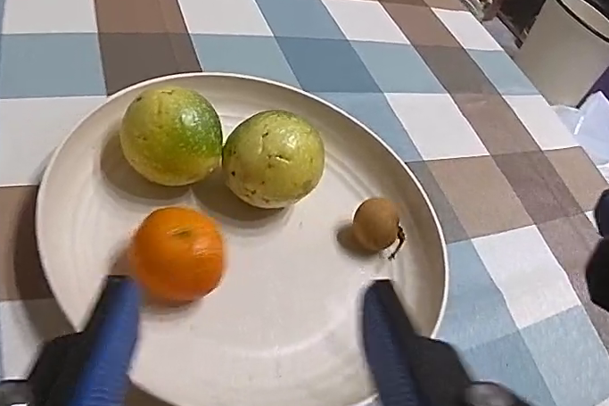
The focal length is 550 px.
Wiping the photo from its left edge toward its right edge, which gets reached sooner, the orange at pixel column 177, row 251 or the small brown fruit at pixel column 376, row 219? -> the orange
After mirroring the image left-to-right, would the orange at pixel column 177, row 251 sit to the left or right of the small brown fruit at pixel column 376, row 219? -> right
